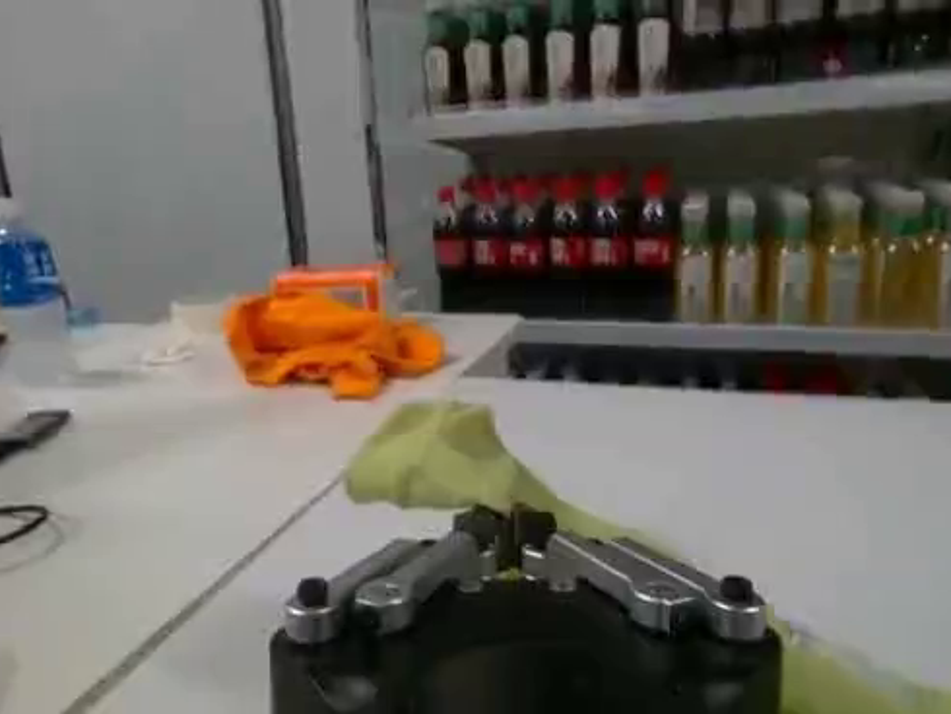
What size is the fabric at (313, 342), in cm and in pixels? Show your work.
True size ≈ 24.3 cm
Edges: (224, 329), (441, 362)
Apparent size = √((441 - 224)² + (362 - 329)²) = 219 px
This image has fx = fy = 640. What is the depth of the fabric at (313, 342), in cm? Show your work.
Depth = focal length · true size / apparent size = 640 · 24.3 / 219 = 71.0 cm
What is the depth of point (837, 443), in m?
0.456
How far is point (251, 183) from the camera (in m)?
1.997
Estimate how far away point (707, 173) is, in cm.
128.6
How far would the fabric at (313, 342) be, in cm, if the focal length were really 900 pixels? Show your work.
Depth = focal length · true size / apparent size = 900 · 24.3 / 219 = 99.9 cm
